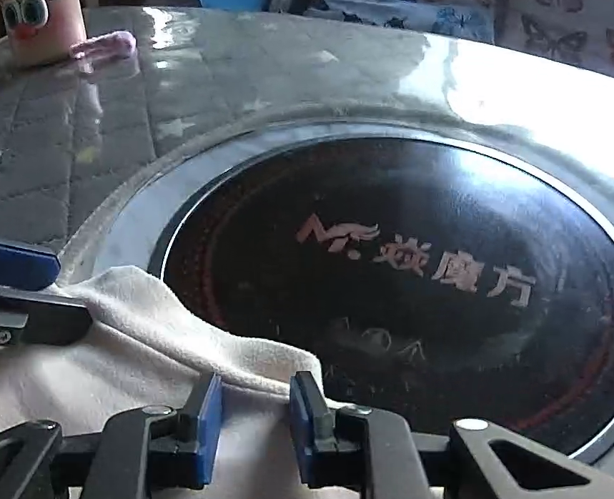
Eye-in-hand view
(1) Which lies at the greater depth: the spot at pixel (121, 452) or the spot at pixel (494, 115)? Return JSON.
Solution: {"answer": "spot at pixel (494, 115)"}
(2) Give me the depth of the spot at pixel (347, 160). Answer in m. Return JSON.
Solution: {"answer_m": 0.309}
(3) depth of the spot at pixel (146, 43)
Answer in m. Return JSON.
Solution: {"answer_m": 0.493}
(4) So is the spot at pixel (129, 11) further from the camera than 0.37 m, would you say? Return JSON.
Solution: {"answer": true}
